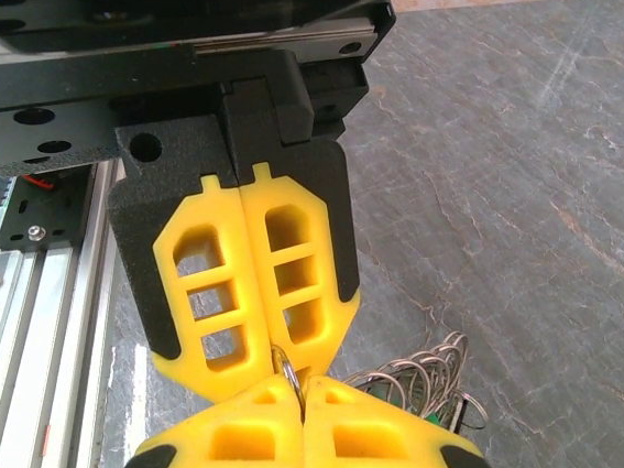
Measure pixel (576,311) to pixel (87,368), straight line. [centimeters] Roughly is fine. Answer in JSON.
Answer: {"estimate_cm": 37}
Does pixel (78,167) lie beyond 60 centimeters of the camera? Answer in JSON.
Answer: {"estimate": false}
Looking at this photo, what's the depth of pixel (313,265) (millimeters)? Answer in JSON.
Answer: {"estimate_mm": 105}
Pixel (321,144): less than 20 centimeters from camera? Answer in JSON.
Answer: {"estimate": true}
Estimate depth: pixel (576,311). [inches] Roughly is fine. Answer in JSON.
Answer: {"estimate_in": 13}
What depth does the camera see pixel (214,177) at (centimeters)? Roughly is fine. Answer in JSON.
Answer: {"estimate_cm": 9}
